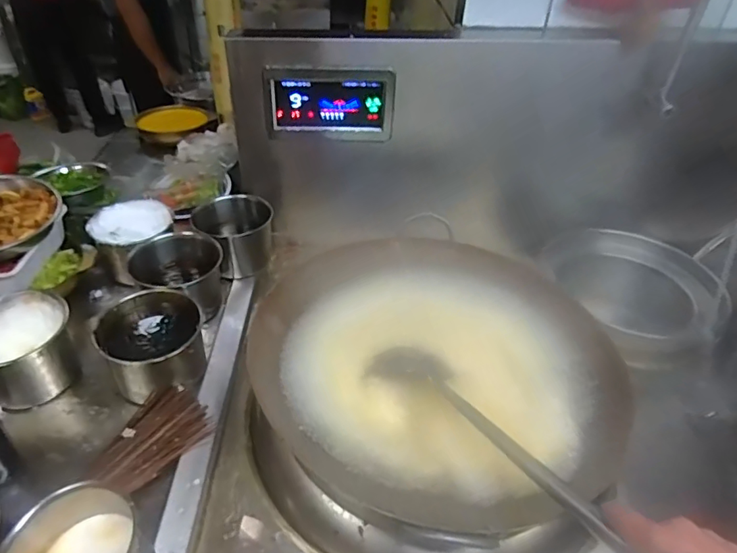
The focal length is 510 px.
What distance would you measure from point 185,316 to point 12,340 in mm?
269

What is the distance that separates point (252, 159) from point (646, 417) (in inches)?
32.90

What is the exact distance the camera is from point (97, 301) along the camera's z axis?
0.88 m

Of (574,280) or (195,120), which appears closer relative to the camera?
(574,280)

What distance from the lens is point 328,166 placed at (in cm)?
113.5

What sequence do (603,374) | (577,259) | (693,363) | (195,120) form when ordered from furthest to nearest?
(195,120) → (577,259) → (693,363) → (603,374)

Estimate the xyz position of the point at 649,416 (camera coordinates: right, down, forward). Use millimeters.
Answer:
(458, 230, 884)

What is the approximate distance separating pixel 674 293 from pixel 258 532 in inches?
32.44

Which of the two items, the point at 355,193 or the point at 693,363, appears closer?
the point at 693,363

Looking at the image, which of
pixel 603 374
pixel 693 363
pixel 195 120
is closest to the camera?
pixel 603 374

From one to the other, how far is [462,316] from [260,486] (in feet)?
1.26

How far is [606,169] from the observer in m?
1.02

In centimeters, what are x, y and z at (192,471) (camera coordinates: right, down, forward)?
(-22.8, 25.1, 64.3)

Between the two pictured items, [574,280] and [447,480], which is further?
[574,280]

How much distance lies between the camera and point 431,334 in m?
0.78

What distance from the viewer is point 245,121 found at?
37.09 inches

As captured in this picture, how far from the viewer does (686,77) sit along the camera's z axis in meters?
0.81

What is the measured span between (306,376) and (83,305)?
0.48 m

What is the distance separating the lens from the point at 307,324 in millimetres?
755

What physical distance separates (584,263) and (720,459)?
473mm

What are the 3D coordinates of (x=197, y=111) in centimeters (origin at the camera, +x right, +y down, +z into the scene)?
(-46.0, -44.3, 133.9)

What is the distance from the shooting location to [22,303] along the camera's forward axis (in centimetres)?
73.8

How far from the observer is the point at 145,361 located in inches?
27.00
